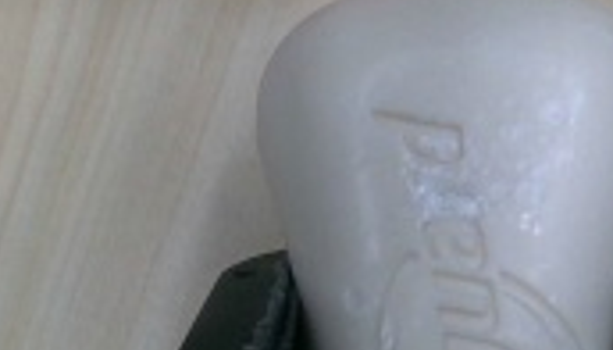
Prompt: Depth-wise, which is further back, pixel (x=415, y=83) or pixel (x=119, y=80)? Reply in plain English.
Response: Of pixel (x=415, y=83) and pixel (x=119, y=80), the one farther from the camera is pixel (x=119, y=80).

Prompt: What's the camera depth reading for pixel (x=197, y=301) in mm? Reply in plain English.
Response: The depth of pixel (x=197, y=301) is 146 millimeters.

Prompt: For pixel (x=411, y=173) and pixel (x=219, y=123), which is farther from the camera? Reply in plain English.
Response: Ranking pixel (x=411, y=173) and pixel (x=219, y=123) by depth, the farther comes out as pixel (x=219, y=123).

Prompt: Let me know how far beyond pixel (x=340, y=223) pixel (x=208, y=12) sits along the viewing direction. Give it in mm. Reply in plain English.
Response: Compared with pixel (x=340, y=223), pixel (x=208, y=12) is farther from the lens by 80 millimeters.

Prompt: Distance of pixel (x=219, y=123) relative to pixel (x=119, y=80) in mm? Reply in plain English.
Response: A straight line from pixel (x=119, y=80) to pixel (x=219, y=123) would be 22 millimeters long.

